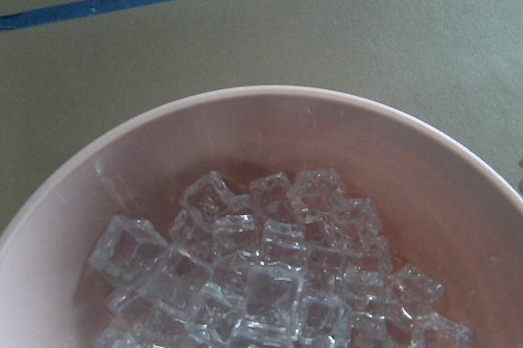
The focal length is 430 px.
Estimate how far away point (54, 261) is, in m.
0.164
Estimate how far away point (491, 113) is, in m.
0.242
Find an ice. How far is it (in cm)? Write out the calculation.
Location: (128, 247)
Opposite edges: (109, 280), (146, 221)
Apparent span = sqrt((146 - 109)^2 + (280 - 221)^2) = 70 px
True span ≈ 3.1 cm
Depth = focal length * true span / apparent span = 430 * 3.1 / 70 = 19.0 cm
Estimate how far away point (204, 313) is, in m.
0.186
